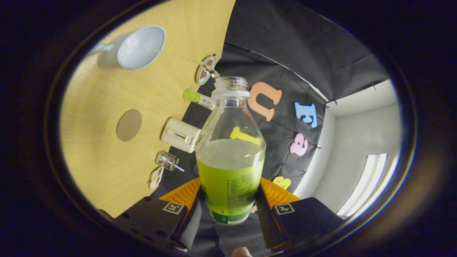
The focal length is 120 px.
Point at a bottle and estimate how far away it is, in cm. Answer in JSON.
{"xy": [230, 145], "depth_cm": 8.8}
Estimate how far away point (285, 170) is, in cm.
97.0
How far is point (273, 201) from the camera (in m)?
0.08
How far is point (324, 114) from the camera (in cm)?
104.6
